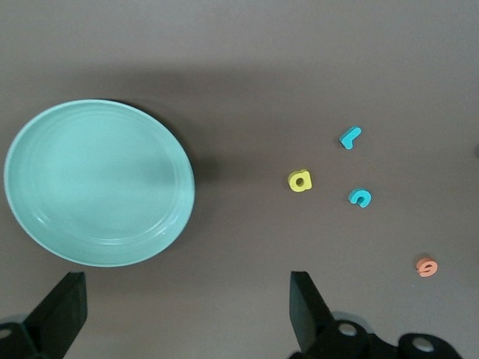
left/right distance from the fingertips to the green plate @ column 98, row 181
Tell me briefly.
That's 11.6 cm to the left.

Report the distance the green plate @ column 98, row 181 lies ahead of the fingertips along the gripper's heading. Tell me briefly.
Around 22.5 cm forward.

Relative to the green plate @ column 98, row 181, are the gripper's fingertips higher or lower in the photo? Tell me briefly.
The gripper's fingertips are lower in the photo.

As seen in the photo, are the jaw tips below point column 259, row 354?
No.

